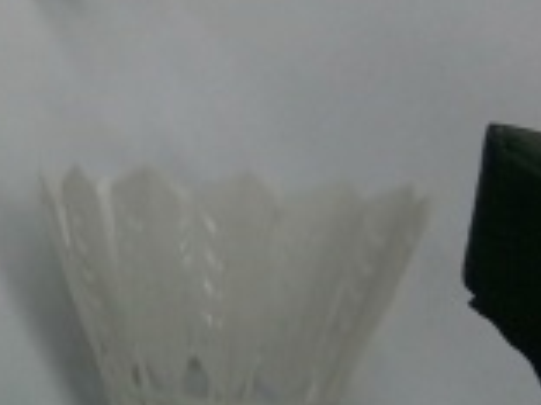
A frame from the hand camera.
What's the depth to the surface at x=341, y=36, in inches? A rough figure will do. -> roughly 7in
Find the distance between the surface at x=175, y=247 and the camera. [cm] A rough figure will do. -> roughly 13cm
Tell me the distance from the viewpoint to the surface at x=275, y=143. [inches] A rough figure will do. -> roughly 6in
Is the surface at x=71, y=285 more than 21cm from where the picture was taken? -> no
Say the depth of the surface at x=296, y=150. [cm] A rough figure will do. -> roughly 16cm
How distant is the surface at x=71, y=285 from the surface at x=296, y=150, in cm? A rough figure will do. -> roughly 6cm
